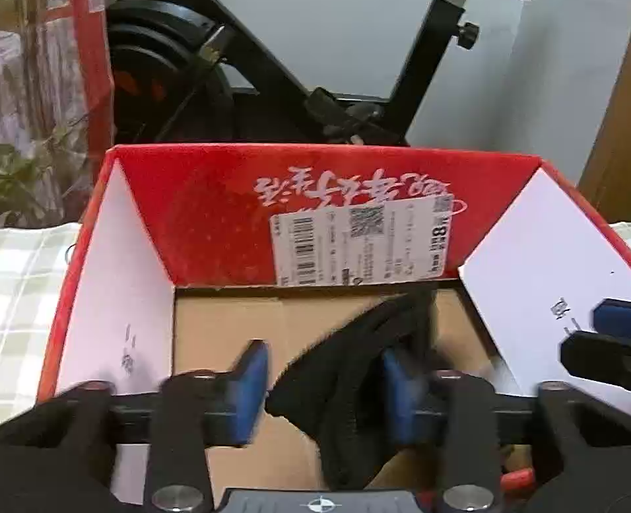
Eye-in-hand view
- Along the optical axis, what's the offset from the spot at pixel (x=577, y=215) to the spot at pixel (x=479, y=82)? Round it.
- 89 centimetres
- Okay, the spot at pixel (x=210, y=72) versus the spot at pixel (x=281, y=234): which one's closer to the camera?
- The spot at pixel (x=281, y=234)
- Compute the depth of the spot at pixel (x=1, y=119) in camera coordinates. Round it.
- 57 centimetres
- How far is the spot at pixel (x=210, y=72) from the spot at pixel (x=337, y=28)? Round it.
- 39 centimetres
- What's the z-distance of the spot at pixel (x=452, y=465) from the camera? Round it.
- 7 centimetres
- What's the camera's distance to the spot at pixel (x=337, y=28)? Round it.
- 113 centimetres
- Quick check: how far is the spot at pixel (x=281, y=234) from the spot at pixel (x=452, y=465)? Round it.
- 28 centimetres
